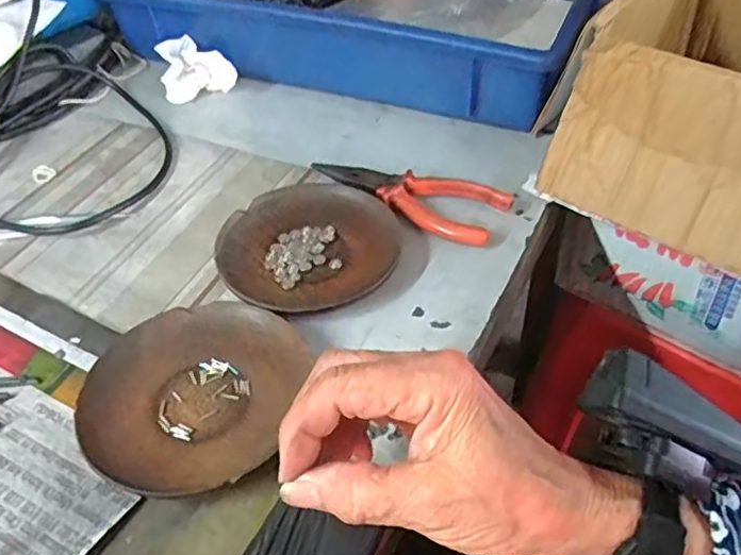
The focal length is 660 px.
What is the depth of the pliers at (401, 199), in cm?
46.5
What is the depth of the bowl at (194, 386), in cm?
33.9
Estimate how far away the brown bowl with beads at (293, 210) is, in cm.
42.3
